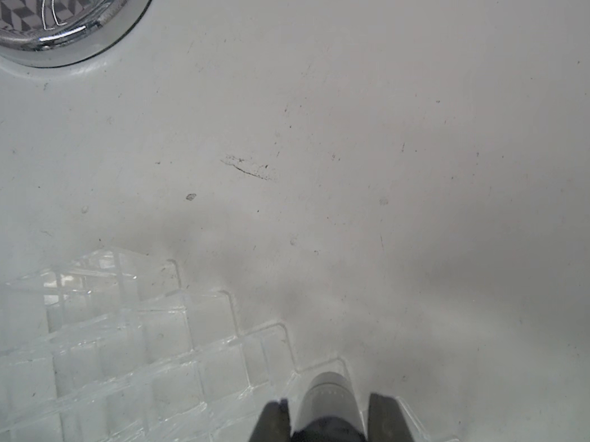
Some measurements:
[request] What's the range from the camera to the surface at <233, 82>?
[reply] 268 mm
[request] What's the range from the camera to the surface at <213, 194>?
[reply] 253 mm
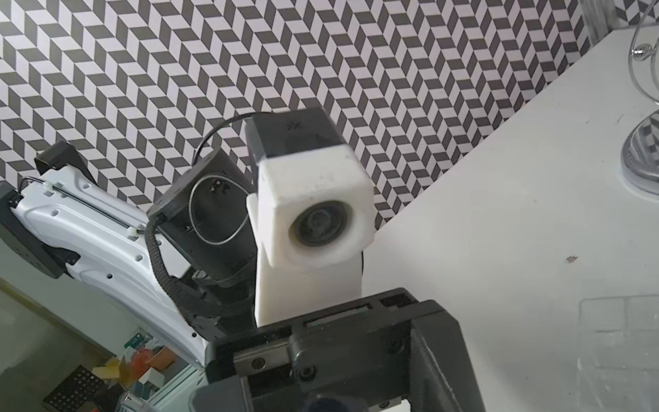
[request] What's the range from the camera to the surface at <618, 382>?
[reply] 277 mm
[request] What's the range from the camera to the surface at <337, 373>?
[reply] 144 mm
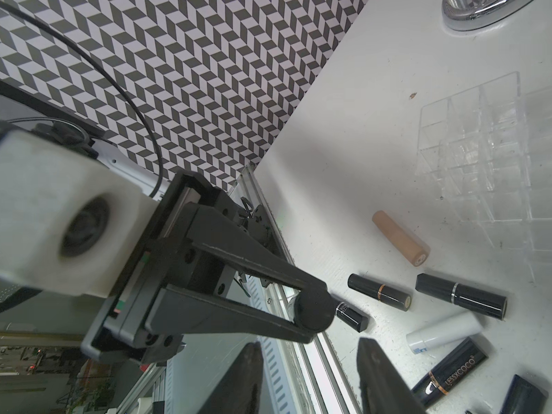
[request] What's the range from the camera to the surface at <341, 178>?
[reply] 400 mm
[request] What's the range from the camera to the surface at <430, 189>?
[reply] 277 mm
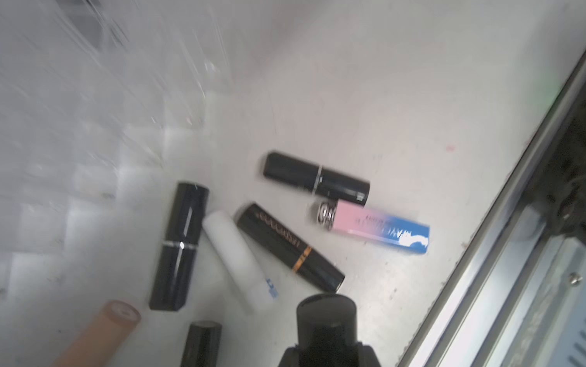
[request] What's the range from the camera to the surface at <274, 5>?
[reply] 240 mm
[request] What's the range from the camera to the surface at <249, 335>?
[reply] 171 mm
